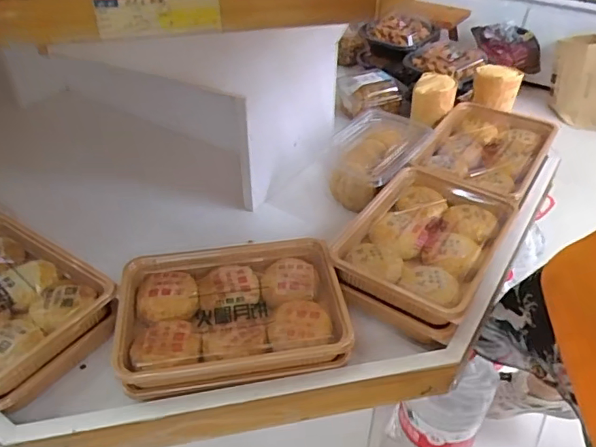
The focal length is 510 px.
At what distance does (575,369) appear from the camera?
532 millimetres

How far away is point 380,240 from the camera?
0.70 m

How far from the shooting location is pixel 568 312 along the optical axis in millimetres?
536

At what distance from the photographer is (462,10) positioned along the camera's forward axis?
212.2 centimetres

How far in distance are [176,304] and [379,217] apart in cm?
31.5

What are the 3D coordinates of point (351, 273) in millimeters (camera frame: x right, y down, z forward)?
(69, 64, 649)

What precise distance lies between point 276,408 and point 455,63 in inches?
31.05

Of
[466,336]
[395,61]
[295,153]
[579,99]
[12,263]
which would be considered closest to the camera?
[466,336]

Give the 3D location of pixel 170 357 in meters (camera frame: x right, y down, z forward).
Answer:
(-0.140, 0.148, 0.558)

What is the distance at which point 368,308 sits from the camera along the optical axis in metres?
0.67

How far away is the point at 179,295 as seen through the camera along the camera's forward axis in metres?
0.63

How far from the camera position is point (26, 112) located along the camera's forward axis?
117.1cm

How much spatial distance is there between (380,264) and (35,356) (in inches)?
16.62

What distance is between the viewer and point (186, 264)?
0.66 metres

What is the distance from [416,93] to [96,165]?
0.84 metres

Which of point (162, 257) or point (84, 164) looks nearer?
point (162, 257)

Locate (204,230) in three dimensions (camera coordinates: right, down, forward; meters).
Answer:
(-0.159, 0.012, 0.866)

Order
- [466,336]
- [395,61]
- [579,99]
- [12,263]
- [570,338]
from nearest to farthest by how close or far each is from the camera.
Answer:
[570,338] → [466,336] → [12,263] → [395,61] → [579,99]

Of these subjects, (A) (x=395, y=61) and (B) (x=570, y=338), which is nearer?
(B) (x=570, y=338)

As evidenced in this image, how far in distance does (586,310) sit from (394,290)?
0.20 m

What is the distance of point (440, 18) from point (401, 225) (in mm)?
1679

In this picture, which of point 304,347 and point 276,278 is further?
point 276,278

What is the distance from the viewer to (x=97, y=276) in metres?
0.65
